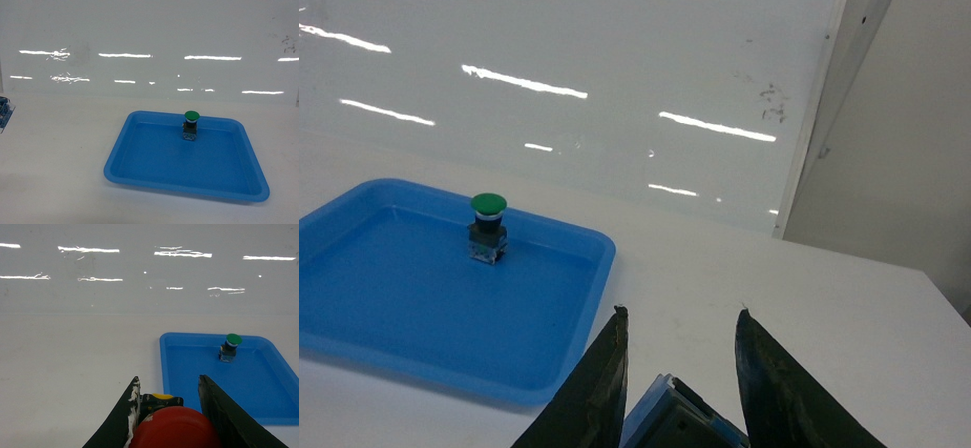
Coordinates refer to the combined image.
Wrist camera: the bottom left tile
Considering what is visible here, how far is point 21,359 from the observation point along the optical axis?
48.1 cm

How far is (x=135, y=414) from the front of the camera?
76 mm

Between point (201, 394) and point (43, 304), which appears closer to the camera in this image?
point (201, 394)

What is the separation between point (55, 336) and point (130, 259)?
0.330 meters

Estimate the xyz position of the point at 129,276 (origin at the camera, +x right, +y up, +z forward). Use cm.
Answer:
(-8.3, 21.5, 62.1)

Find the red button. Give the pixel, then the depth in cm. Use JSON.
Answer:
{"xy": [175, 429], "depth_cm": 7.2}

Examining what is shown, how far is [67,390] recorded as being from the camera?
0.425 metres

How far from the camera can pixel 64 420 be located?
0.375m

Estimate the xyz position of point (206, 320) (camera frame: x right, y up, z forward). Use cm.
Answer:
(18.6, 7.2, 66.7)

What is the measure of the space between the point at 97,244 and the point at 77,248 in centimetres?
6.4

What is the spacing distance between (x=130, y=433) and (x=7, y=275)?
717 mm

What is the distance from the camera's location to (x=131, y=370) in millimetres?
474

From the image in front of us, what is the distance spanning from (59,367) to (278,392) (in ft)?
1.769

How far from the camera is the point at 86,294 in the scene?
63.0 centimetres

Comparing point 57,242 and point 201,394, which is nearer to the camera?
point 201,394

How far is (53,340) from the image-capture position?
0.541 m

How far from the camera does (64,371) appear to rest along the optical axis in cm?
46.2

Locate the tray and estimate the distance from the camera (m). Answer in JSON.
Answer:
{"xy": [187, 377], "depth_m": 0.464}

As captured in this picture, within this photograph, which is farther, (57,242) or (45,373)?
(57,242)
